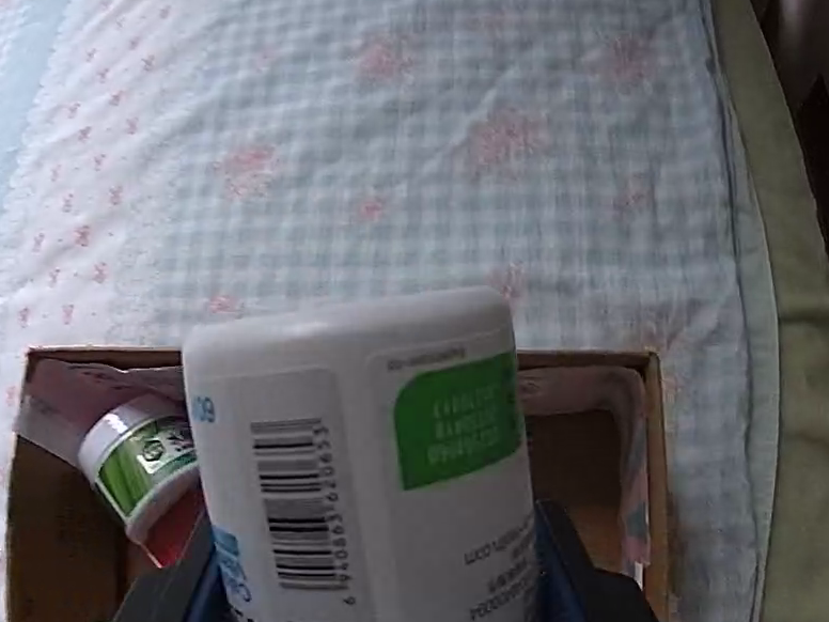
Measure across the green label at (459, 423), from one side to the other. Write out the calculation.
Actual span ≈ 1.4 cm
Opposite edges: (445, 368), (471, 471)
Span in pixels = √((471 - 445)² + (471 - 368)²) = 106 px
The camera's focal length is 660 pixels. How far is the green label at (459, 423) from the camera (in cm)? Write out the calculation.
Distance from the camera = focal length × actual span / span in pixels = 660 × 1.4 / 106 = 8.7 cm
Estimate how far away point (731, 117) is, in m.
0.362
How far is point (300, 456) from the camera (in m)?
0.076
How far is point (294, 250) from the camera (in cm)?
40.6
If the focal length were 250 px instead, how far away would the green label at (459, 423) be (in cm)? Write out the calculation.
Distance from the camera = focal length × actual span / span in pixels = 250 × 1.4 / 106 = 3.3 cm
